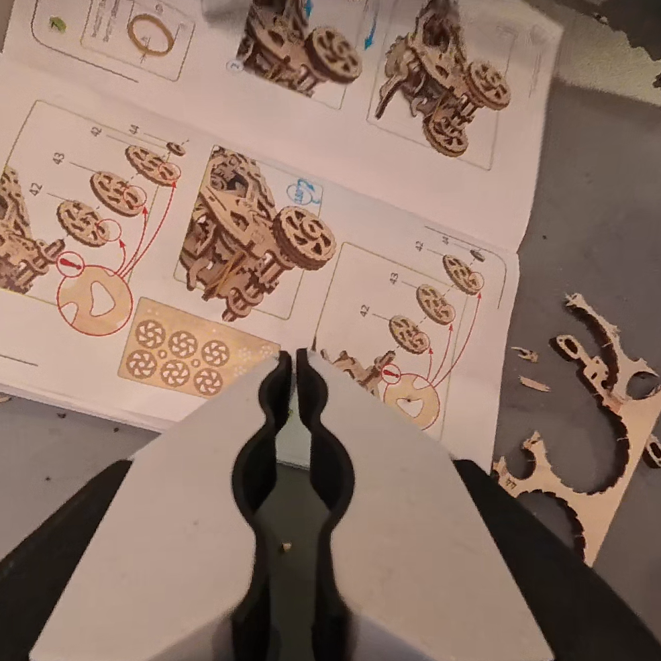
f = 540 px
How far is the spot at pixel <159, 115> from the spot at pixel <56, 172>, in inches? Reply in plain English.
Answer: That's roughly 1.4 in.
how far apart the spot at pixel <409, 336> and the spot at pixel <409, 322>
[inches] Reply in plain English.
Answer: It's about 0.2 in.
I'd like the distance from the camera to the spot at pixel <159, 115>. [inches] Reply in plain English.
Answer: 6.5 in or so.
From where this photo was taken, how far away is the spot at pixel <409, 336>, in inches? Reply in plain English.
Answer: Its depth is about 6.7 in.
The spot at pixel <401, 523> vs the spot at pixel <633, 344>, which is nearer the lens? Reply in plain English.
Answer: The spot at pixel <401, 523>, I think.
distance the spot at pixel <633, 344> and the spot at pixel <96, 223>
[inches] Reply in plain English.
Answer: That's roughly 7.1 in.
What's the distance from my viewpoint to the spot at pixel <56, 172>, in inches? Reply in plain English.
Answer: Looks like 5.9 in.
